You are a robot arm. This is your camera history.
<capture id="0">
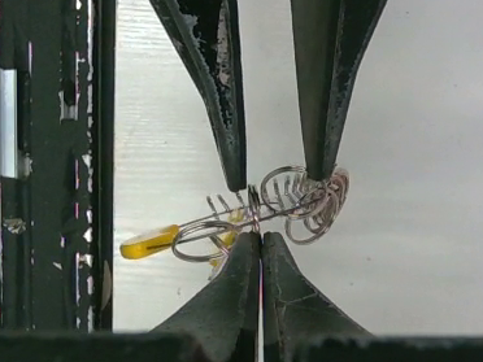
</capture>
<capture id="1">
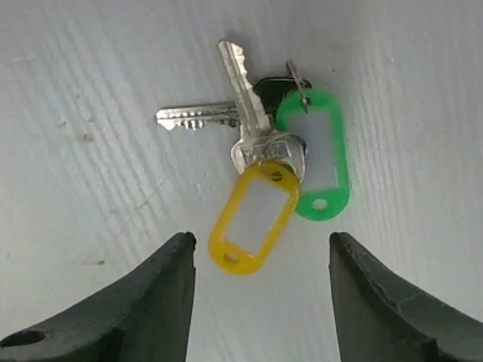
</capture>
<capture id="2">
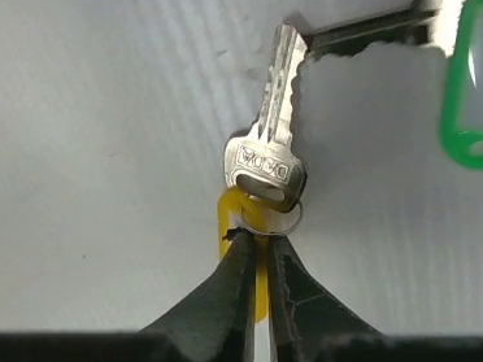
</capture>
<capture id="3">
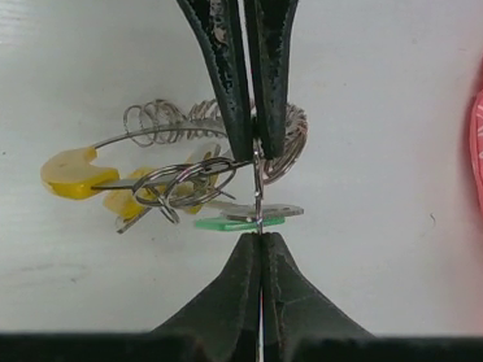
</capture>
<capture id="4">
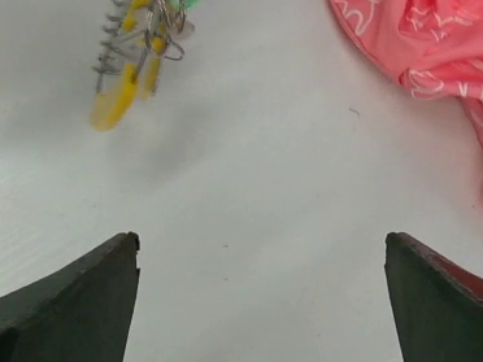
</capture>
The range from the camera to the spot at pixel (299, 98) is 0.351 m.
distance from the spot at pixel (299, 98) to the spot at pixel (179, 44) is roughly 0.088 m
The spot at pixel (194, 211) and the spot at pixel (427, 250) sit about 0.208 m from each other.
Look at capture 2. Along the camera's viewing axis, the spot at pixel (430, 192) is 0.135 m out.
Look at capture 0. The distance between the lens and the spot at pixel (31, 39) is 0.330 m.
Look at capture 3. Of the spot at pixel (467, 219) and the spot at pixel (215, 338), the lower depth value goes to the spot at pixel (215, 338).
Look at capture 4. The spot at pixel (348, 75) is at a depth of 0.367 m.
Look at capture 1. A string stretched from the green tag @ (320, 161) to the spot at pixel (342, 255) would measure 0.057 m.
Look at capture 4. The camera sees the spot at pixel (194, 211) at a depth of 0.318 m.
